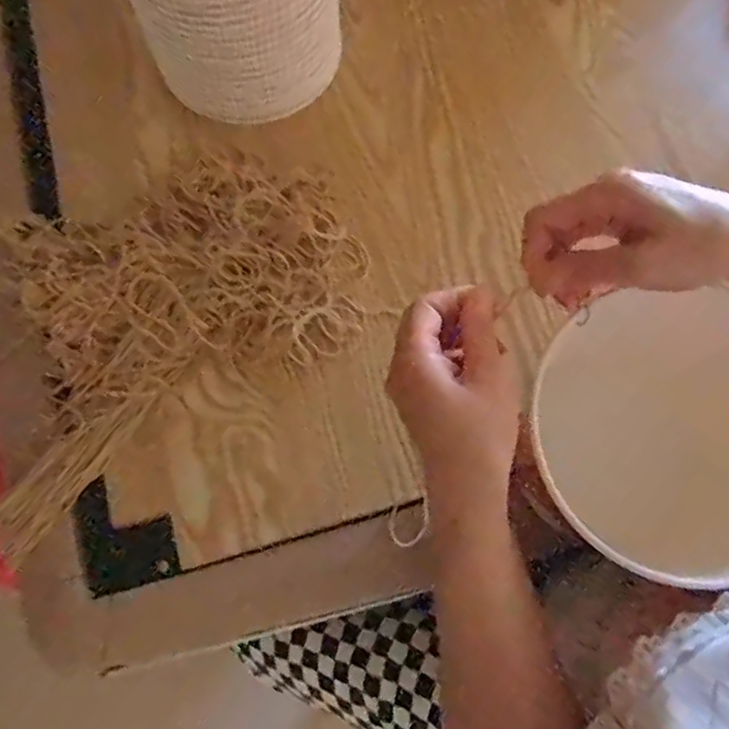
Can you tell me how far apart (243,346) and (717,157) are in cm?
43.6

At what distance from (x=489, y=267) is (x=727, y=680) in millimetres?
326

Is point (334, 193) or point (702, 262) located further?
point (334, 193)

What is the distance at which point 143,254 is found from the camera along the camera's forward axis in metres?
0.47

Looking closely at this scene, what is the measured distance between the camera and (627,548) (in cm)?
46.0

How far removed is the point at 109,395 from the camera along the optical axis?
18.37 inches

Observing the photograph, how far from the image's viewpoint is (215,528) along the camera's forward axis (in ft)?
1.46

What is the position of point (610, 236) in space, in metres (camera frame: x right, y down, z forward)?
(0.126, -0.066, 0.318)

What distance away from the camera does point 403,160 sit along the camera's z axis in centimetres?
53.6

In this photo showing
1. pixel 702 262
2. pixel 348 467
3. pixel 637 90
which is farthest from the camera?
pixel 637 90

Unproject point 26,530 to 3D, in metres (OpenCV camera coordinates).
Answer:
(-0.238, 0.117, 0.447)

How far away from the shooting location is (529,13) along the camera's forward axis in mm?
574

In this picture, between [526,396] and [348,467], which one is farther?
[348,467]

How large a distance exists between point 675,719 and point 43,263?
484 mm

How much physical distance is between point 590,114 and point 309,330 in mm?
316

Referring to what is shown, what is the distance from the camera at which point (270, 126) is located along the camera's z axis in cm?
54.3

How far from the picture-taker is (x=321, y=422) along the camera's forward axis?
46.6 centimetres

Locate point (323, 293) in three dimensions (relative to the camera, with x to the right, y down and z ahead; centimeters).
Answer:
(-3.2, -5.5, 49.0)

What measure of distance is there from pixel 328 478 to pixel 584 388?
20.8cm

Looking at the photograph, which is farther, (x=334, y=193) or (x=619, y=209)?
(x=334, y=193)

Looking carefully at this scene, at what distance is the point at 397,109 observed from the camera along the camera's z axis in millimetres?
555

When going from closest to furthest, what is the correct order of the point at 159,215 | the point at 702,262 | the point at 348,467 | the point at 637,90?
1. the point at 702,262
2. the point at 348,467
3. the point at 159,215
4. the point at 637,90

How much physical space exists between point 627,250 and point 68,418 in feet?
1.29
